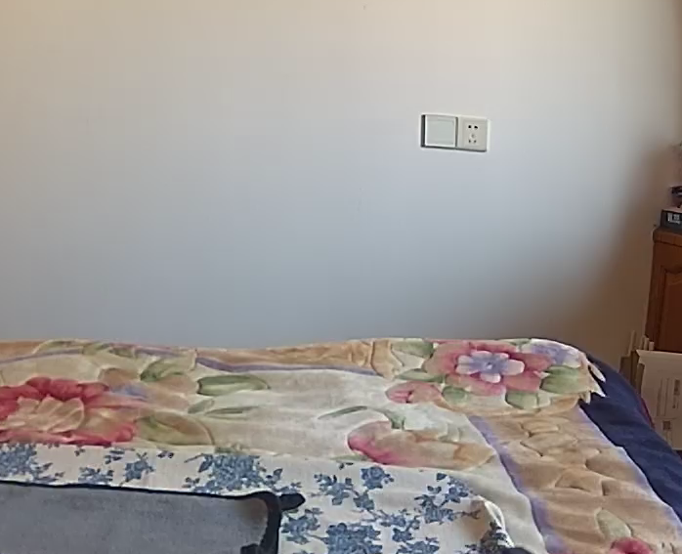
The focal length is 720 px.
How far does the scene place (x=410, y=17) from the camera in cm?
174.7

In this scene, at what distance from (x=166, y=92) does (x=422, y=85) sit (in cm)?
63.3

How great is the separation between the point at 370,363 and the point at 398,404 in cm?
12.9

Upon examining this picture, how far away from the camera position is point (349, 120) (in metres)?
1.776

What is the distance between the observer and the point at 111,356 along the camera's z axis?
1.045 metres

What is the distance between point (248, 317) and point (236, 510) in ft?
4.251

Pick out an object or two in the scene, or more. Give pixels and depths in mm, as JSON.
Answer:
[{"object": "grey towel", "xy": [94, 540], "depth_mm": 473}, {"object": "plain pale wall", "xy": [201, 37], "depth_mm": 1726}, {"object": "larger quilt", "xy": [152, 389], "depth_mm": 947}]

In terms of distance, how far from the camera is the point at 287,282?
1823 millimetres

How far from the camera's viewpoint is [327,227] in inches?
71.20

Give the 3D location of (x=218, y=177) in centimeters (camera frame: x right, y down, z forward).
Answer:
(-29.9, -25.1, 177.8)

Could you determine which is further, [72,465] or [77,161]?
[77,161]

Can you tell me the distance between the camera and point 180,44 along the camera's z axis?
172.6 cm

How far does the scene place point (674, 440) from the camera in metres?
1.524

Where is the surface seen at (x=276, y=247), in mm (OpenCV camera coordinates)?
(-161, -74, 1809)

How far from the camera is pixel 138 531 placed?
49.8cm

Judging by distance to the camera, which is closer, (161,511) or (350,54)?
(161,511)

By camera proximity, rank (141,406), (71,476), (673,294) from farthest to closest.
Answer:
(673,294), (141,406), (71,476)

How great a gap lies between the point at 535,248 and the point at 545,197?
5.28 inches
